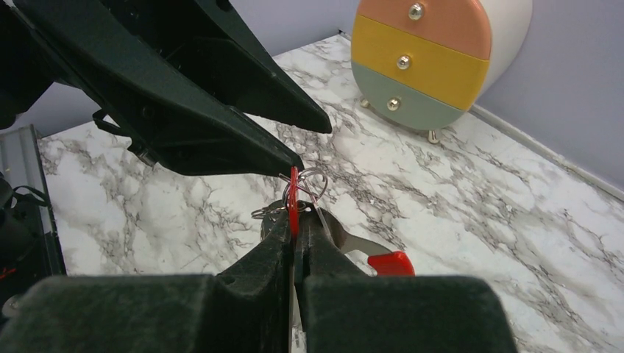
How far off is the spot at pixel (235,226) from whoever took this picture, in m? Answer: 0.453 m
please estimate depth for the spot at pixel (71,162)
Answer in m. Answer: 0.537 m
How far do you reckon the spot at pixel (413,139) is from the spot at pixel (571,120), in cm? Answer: 25.3 cm
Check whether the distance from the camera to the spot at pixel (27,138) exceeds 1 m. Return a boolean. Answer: false
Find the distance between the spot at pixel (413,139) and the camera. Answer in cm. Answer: 57.2 cm
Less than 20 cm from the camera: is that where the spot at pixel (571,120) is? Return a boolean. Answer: false
